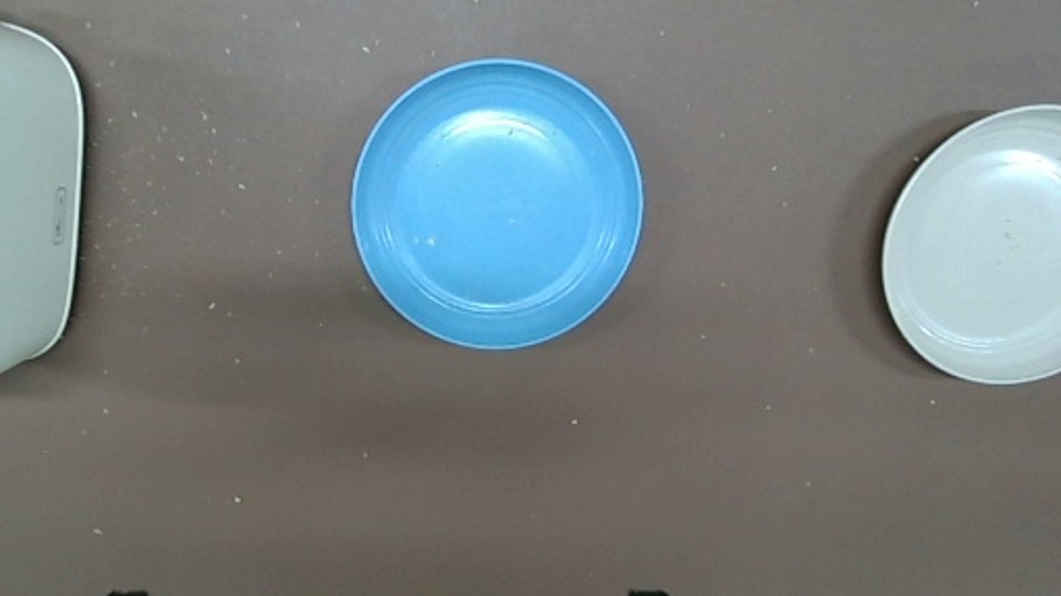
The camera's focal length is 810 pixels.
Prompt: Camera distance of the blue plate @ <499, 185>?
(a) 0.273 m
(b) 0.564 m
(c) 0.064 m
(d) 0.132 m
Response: b

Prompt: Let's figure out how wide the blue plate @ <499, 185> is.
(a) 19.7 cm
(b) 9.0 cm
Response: a

